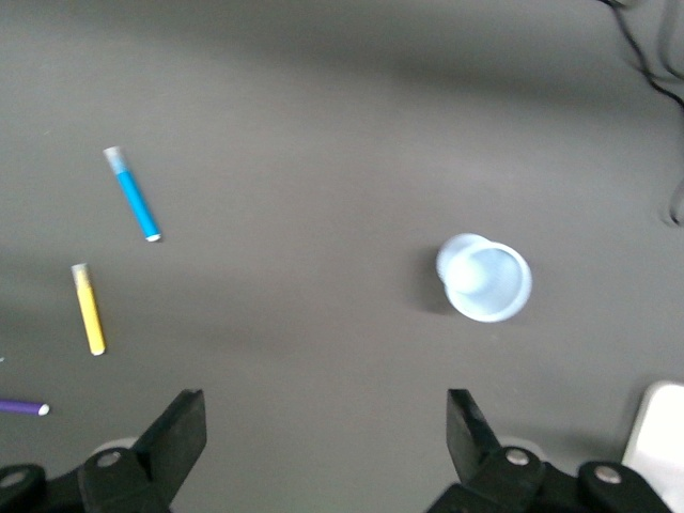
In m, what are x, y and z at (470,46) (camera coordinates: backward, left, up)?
(-0.509, -0.156, 0.263)

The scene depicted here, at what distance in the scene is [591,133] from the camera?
0.521 metres

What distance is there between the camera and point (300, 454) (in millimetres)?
615

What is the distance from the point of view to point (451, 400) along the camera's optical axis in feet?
0.451

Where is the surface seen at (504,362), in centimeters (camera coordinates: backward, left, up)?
(-57.8, -22.4, -14.7)

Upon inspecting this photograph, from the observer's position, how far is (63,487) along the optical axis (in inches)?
4.02

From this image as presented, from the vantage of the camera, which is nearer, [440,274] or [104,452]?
[104,452]

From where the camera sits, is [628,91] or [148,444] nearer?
[148,444]

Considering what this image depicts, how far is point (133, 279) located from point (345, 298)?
0.301 meters

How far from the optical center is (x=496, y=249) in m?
0.506

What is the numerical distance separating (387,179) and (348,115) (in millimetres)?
94

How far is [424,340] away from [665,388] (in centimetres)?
33.5

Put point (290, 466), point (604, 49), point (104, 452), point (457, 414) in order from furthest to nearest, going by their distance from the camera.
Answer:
1. point (290, 466)
2. point (604, 49)
3. point (457, 414)
4. point (104, 452)

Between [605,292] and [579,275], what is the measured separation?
43 mm

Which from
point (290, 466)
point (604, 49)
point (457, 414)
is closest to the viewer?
point (457, 414)

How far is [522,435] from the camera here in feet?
1.956

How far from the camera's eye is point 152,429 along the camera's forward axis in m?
0.121

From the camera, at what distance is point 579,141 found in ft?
1.716

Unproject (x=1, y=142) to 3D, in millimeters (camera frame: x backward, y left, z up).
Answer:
(-554, 464, 156)

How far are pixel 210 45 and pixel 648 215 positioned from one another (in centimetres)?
60.7

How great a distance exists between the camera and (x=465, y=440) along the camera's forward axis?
0.402 feet

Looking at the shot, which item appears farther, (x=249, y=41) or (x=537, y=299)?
(x=537, y=299)

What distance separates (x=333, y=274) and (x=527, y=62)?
14.29 inches
